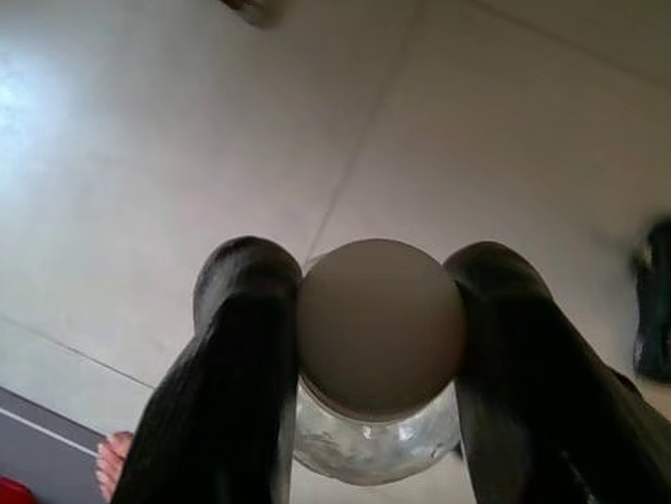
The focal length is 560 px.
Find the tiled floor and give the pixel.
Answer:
(548, 95)

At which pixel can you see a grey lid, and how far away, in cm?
[379, 326], 8.2 cm

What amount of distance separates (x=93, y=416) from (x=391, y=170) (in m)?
0.511

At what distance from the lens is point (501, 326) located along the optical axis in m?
0.073

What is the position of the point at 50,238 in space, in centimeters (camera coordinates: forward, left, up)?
(71.6, 37.3, 1.8)

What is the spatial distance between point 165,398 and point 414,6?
663mm

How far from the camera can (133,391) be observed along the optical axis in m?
0.727

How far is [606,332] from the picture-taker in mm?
670

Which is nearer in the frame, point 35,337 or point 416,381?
point 416,381

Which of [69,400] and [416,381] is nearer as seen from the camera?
[416,381]

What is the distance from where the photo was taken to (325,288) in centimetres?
8.6

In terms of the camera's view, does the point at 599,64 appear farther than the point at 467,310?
Yes

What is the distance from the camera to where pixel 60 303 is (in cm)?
72.4

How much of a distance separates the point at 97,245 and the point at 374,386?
2.311 feet

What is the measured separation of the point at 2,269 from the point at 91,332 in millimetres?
148

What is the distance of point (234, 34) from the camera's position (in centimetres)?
65.8

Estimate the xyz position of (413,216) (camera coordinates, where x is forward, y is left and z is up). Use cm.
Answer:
(67.4, -9.4, 4.4)

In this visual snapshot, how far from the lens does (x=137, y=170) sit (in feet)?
2.271

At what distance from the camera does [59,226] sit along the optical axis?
71.3 cm
